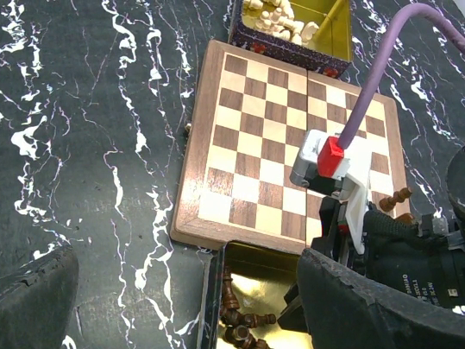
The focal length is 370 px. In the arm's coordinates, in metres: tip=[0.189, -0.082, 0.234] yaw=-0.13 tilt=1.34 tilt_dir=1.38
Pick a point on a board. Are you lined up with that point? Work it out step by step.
Board: pixel (264, 99)
Going straight down, the gripper lands at: (128, 332)
Error right in the picture ≈ 0.149 m
Error up in the picture ≈ 0.287 m
Picture right, in the arm's axes = (cos(yaw), sin(yaw)) = (cos(-0.13), sin(-0.13)) = (0.992, -0.130)
Picture up, in the arm's axes = (-sin(yaw), cos(yaw)) = (0.130, 0.992)
Move = error right * picture right + error up * picture up = 0.149 * (0.992, -0.130) + 0.287 * (0.130, 0.992) = (0.185, 0.265) m
New position = tip + move = (0.189, -0.082) + (0.185, 0.265) = (0.374, 0.183) m
Distance to move = sqrt(0.185^2 + 0.265^2) = 0.323 m
Lined up (within 0.02 m)? 0.323 >= 0.02, so no
